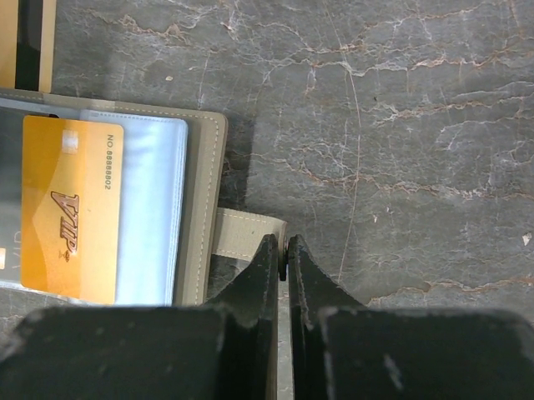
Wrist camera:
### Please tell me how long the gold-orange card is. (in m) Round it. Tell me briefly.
Maybe 0.08m.

